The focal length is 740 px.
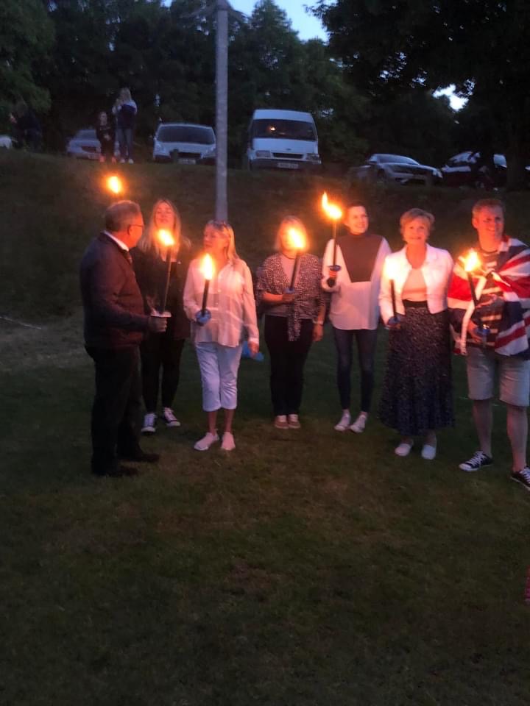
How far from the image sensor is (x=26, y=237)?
52.0ft

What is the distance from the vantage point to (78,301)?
1418cm

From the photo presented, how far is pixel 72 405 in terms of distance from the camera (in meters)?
7.53

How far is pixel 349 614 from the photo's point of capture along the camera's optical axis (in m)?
3.78

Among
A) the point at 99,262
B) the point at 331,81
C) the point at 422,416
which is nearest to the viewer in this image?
the point at 99,262

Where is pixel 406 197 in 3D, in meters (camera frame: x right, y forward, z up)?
(3.57, 18.59, 3.92)

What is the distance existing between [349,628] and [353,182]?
16697mm

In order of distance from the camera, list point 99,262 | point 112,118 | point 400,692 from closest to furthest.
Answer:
point 400,692 → point 99,262 → point 112,118

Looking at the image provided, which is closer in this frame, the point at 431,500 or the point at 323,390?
the point at 431,500

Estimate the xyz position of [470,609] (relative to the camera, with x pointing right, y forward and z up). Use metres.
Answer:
(1.07, 3.86, -1.34)

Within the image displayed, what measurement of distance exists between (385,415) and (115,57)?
38290mm

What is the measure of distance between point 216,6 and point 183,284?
5.47 m

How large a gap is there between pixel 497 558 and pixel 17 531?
295 centimetres

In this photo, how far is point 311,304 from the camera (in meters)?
6.48

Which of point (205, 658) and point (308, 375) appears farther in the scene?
point (308, 375)

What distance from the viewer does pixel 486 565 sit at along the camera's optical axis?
4.34 m

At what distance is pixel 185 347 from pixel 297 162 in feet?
39.4

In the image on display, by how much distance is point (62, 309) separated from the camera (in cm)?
1385

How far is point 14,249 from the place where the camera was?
1542cm

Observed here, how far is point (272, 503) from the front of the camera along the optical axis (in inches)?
203

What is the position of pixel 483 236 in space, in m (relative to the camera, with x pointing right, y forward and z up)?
(1.58, 5.35, 0.85)

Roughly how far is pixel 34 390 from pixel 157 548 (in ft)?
13.8

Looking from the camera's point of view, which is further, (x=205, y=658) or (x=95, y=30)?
(x=95, y=30)
